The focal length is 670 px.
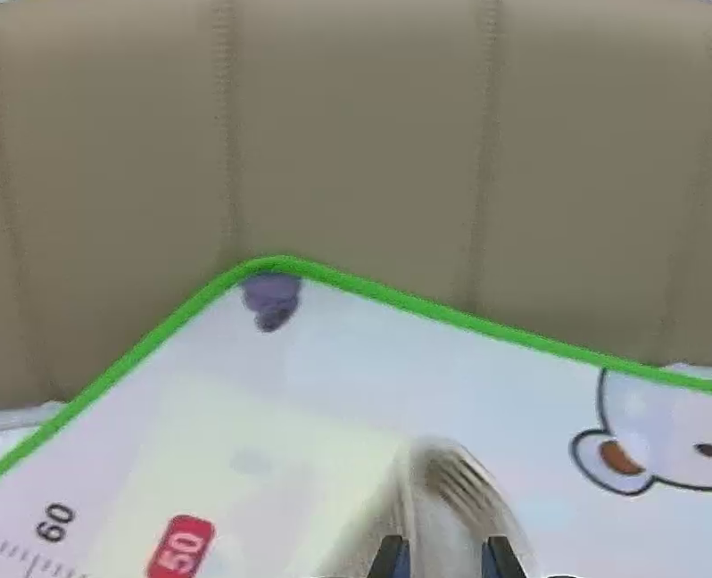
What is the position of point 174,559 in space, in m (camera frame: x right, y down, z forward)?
(-0.125, 0.174, 0.408)

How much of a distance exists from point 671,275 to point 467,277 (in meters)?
0.182

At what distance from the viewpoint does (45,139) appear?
0.460m

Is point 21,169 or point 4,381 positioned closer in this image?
point 21,169

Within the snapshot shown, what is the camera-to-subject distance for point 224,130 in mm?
470

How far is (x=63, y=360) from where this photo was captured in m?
0.539

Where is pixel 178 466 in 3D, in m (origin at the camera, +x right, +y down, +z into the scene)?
(-0.132, 0.125, 0.466)

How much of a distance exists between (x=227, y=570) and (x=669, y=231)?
43.3 cm

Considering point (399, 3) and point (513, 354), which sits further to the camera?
point (513, 354)

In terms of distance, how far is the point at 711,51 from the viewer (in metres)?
0.450

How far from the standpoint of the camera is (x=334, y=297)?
1.714ft

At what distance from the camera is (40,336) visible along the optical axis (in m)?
0.528

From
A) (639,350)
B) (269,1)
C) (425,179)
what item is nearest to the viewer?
(269,1)

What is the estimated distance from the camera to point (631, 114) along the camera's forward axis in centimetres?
47.4

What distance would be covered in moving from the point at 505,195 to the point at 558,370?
5.79 inches

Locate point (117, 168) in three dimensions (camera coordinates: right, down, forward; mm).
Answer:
(-178, -94, 475)

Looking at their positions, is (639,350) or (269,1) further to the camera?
(639,350)

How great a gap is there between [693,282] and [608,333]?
91 millimetres

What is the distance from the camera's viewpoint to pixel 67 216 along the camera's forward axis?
48.7 cm

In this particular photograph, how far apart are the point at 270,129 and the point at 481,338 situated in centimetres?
23.1

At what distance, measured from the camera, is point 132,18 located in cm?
43.3

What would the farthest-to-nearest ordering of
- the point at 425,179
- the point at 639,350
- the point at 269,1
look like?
the point at 639,350 > the point at 425,179 > the point at 269,1

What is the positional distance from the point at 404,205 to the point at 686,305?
27.3 centimetres
